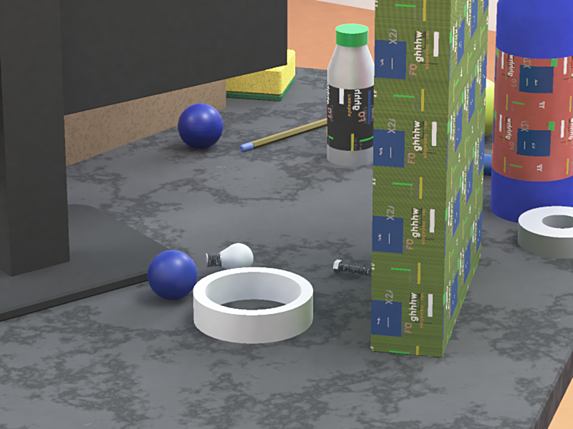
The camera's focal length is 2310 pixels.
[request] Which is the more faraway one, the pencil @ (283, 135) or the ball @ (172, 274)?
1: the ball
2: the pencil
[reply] 2
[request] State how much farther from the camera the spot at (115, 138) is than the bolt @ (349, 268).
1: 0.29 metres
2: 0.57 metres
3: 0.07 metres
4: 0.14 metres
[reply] 1
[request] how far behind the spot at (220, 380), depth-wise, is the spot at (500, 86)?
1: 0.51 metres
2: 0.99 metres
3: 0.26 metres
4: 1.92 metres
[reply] 3
